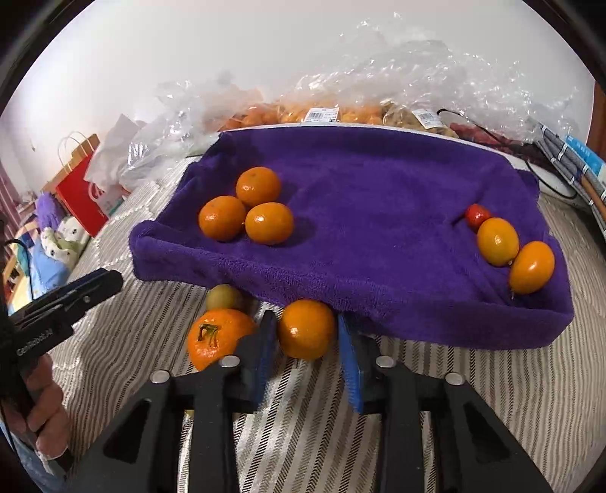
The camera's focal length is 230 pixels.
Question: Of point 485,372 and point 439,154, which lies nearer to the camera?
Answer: It's point 485,372.

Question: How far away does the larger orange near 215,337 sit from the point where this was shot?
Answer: Close to 10.4 cm.

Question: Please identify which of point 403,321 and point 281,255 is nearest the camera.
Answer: That's point 403,321.

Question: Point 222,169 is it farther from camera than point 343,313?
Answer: yes

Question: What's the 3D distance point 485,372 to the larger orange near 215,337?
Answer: Approximately 15.5 cm.

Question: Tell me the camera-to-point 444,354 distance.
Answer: About 11.2 cm.

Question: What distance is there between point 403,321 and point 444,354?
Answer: My estimate is 3.9 cm.

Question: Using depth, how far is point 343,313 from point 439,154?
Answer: ~21.2 cm

